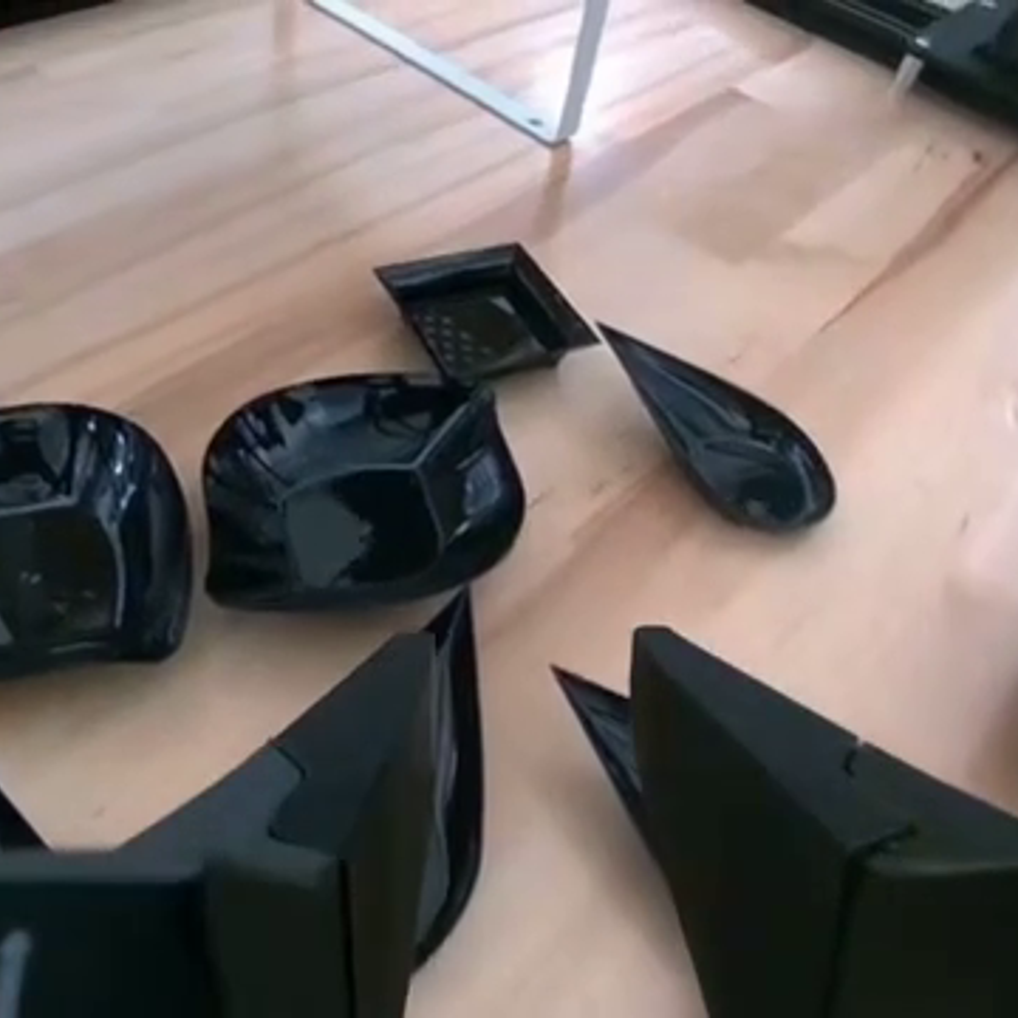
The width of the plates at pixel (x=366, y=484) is 9.0 centimetres.
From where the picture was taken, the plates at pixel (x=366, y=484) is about 27.6 centimetres away.
